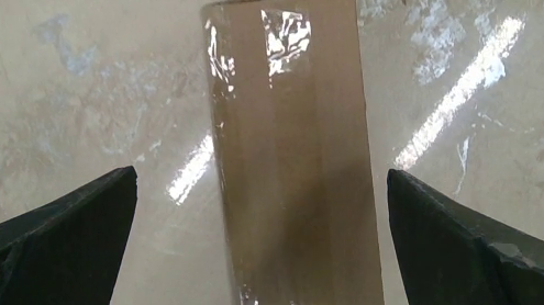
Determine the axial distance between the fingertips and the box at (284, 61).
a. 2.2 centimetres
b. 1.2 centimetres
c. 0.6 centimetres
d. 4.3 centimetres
d
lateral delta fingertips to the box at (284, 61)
Right by 0.9 centimetres.
